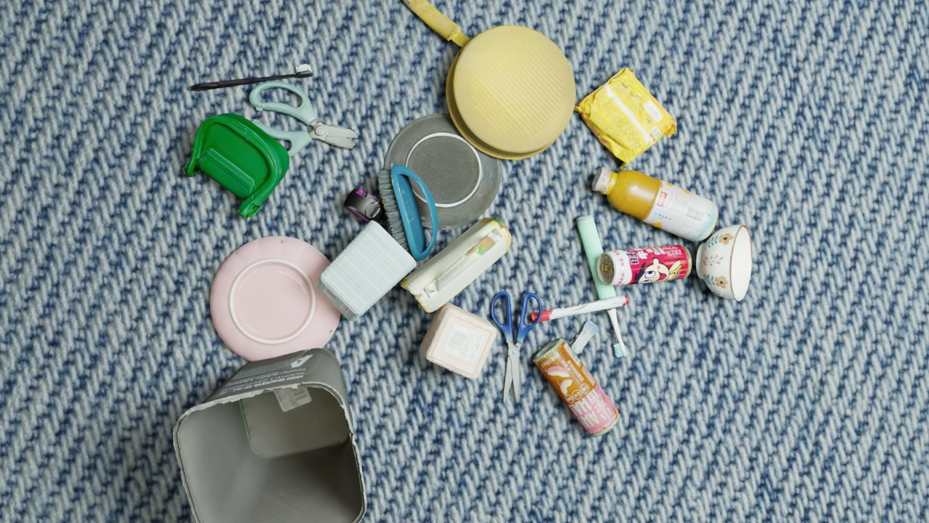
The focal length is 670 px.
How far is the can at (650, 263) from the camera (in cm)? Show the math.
Edges: (597, 269), (692, 260)
Actual size parallel to the image plane ≈ 14.3 cm
Apparent size = √((692 - 597)² + (269 - 260)²) = 95 px
Distance from the camera = focal length × actual size / apparent size = 670 × 14.3 / 95 = 100.9 cm
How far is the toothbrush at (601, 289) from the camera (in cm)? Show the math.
Edges: (583, 215), (624, 356)
Actual size parallel to the image plane ≈ 22.4 cm
Apparent size = √((624 - 583)² + (356 - 215)²) = 147 px
Distance from the camera = focal length × actual size / apparent size = 670 × 22.4 / 147 = 102.1 cm
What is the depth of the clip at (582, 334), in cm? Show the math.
Edges: (594, 323), (573, 350)
Actual size parallel to the image plane ≈ 5.3 cm
Apparent size = √((594 - 573)² + (350 - 323)²) = 34 px
Distance from the camera = focal length × actual size / apparent size = 670 × 5.3 / 34 = 104.4 cm
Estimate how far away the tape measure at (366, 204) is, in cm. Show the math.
Edges: (348, 194), (381, 216)
Actual size parallel to the image plane ≈ 5.9 cm
Apparent size = √((381 - 348)² + (216 - 194)²) = 40 px
Distance from the camera = focal length × actual size / apparent size = 670 × 5.9 / 40 = 98.8 cm
